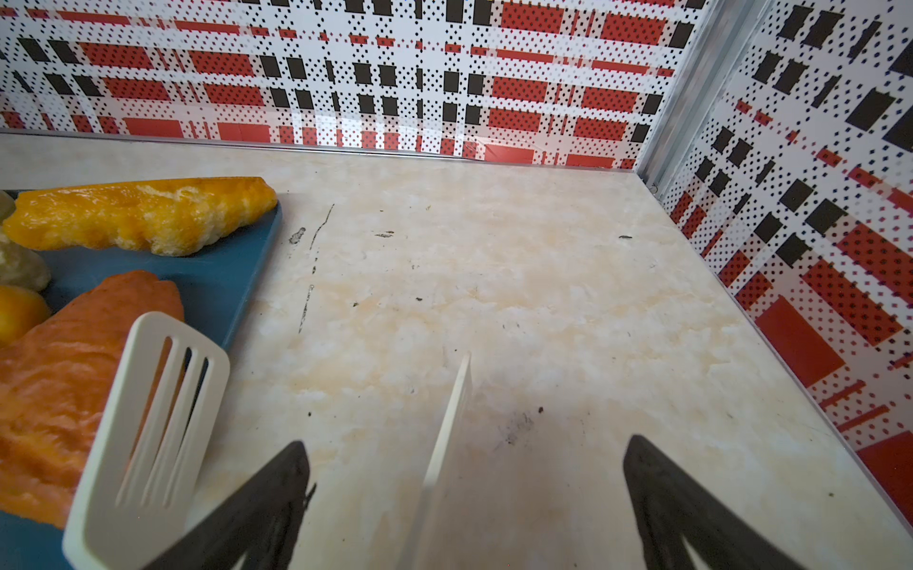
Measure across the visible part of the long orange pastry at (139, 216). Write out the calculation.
Actual size ≈ 4.1 cm
Endpoints: (138, 182), (141, 250)
Size in the image = √((141 - 138)² + (250 - 182)²) = 68 px
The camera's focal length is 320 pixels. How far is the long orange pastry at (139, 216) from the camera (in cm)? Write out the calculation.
Depth = focal length · actual size / size in the image = 320 · 4.1 / 68 = 19.3 cm
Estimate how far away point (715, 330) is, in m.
0.246
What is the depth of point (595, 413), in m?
0.195
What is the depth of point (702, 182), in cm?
38.9
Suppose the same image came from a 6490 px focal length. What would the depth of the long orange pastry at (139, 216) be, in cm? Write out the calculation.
Depth = focal length · actual size / size in the image = 6490 · 4.1 / 68 = 391.3 cm
